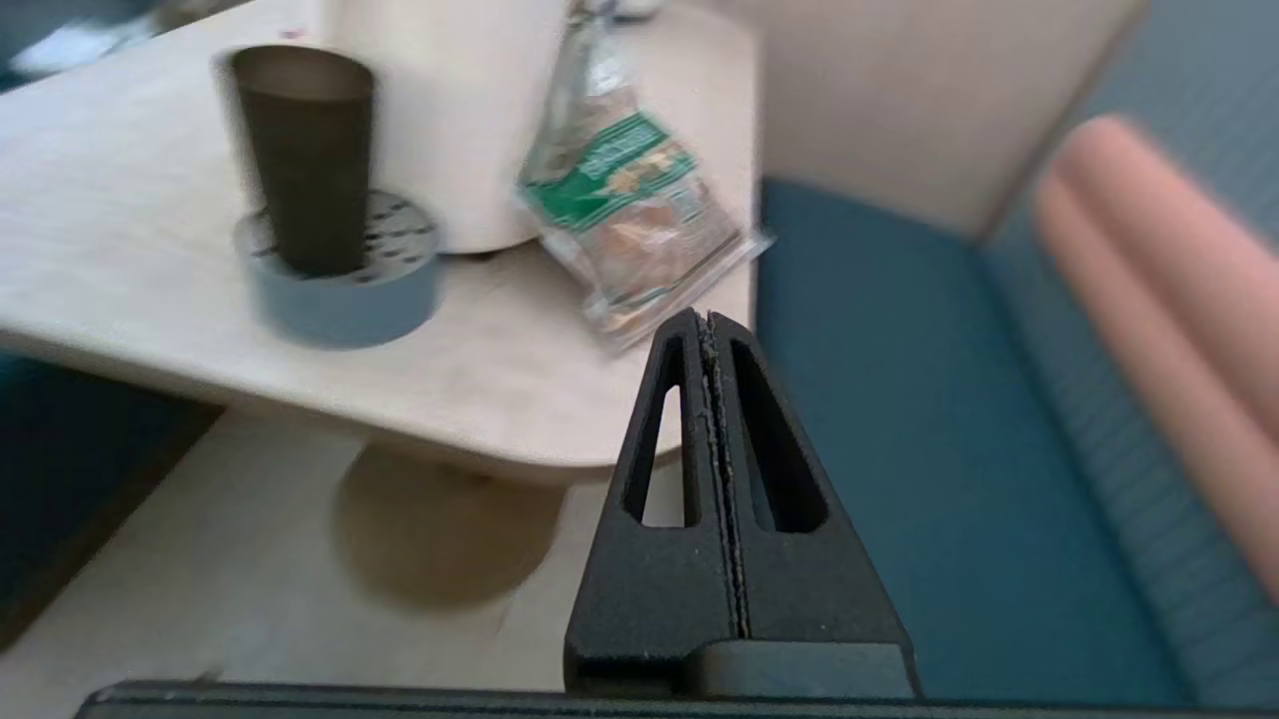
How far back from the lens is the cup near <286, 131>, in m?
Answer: 0.318 m
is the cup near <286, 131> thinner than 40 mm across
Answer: no
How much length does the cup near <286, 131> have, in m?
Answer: 0.128 m
